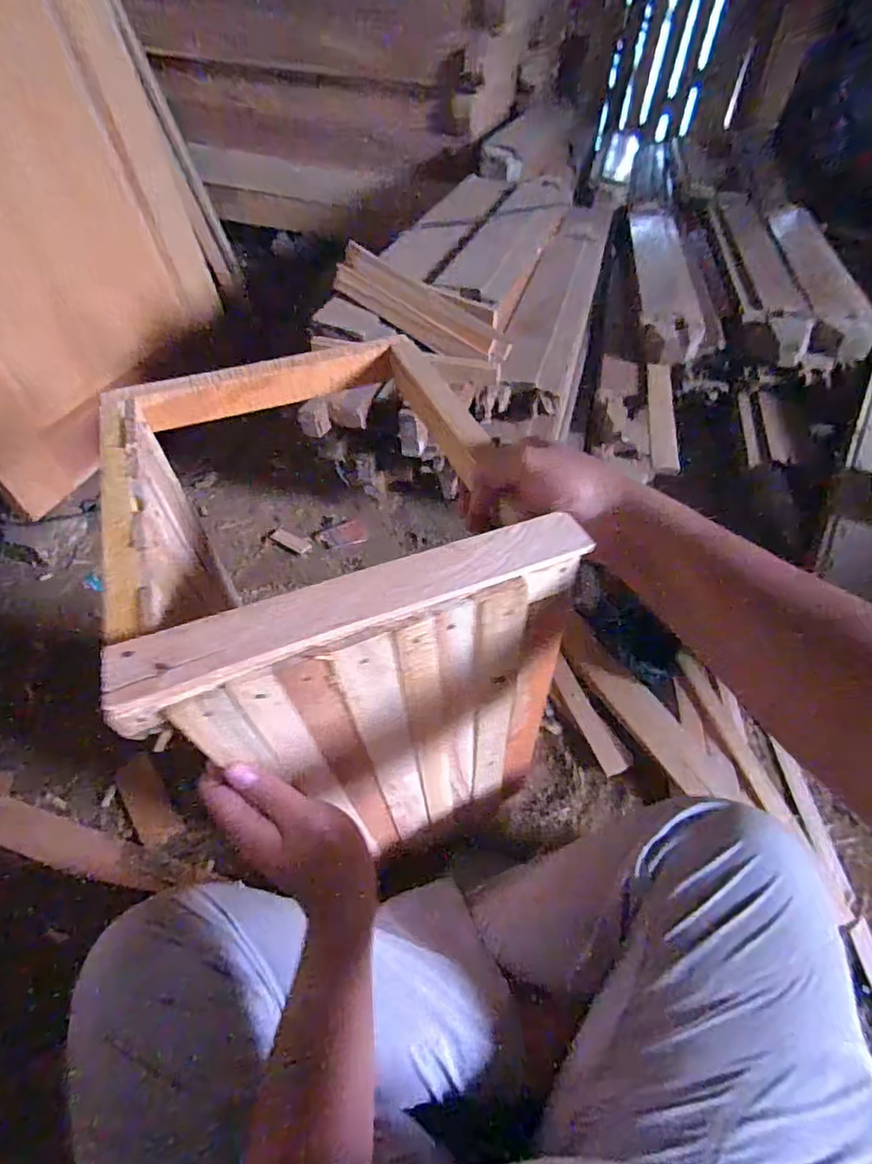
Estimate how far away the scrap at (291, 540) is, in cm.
108.0
